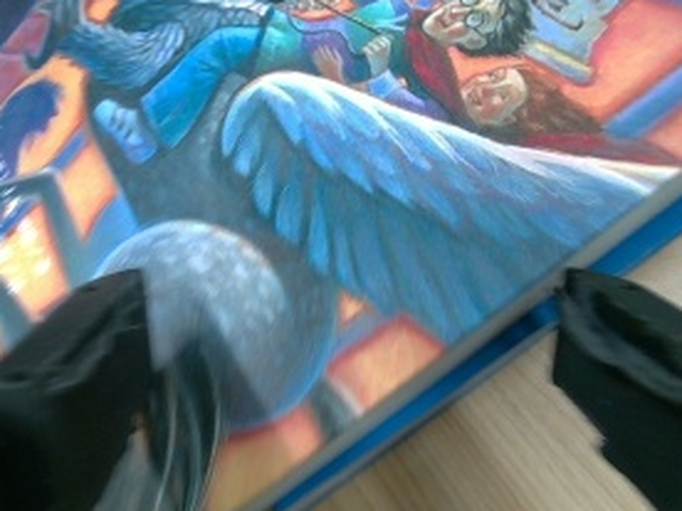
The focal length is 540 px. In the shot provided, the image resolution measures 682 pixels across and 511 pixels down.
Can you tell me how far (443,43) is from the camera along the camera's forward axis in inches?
4.49

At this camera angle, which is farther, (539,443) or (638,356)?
(539,443)

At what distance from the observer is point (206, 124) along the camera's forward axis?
119mm

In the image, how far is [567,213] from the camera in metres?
0.092

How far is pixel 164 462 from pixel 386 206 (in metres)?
0.061

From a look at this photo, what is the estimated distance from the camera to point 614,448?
73mm

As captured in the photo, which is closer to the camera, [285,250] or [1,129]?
[285,250]

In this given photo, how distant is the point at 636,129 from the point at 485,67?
3.0 cm

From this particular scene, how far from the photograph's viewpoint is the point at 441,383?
0.349 feet

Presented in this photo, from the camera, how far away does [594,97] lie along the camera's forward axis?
0.100 meters

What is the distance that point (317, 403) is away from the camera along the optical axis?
9.0 cm

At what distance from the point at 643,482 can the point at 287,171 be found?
7.8 centimetres

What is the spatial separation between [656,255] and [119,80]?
144 mm

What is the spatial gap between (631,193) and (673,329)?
0.096ft

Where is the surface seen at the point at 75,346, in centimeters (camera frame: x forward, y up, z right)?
(6.7, -1.2, -3.4)

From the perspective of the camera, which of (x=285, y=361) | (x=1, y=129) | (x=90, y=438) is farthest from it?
(x=1, y=129)

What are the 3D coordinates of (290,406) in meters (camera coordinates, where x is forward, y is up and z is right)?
(0.091, -0.026, -0.009)

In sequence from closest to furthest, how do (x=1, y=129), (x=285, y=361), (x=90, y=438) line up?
(x=90, y=438), (x=285, y=361), (x=1, y=129)

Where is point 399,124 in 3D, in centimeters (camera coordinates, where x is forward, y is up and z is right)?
(10.8, 2.6, 1.1)

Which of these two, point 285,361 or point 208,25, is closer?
point 285,361

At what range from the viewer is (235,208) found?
0.109 m

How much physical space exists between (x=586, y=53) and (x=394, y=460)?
0.099 meters

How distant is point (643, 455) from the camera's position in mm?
68
